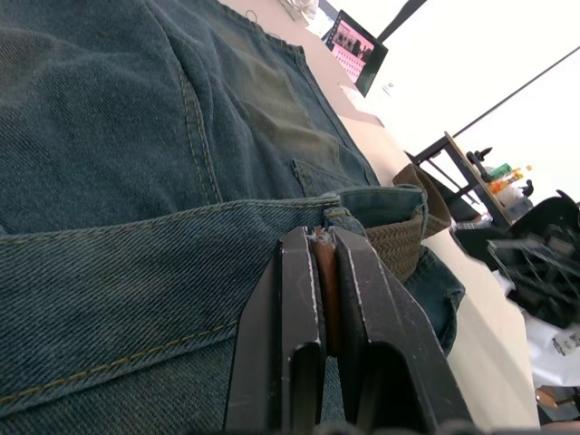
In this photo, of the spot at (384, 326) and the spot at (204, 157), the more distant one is the spot at (204, 157).
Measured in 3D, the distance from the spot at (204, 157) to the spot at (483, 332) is 366 mm.
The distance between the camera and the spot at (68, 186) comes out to 117 mm.
